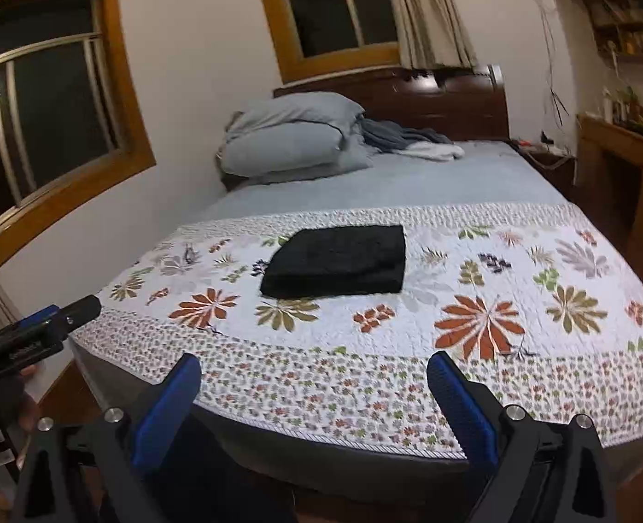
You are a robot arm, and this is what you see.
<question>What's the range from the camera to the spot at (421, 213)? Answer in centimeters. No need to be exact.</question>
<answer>around 91cm</answer>
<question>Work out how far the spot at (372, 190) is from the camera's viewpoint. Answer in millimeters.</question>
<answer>around 1185mm</answer>
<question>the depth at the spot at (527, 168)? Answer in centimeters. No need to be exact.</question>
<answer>around 115cm</answer>
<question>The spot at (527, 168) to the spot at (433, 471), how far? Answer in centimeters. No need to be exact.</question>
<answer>around 149cm</answer>
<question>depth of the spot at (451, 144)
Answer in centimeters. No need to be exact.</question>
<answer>around 142cm</answer>
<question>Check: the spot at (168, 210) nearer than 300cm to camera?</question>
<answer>yes</answer>
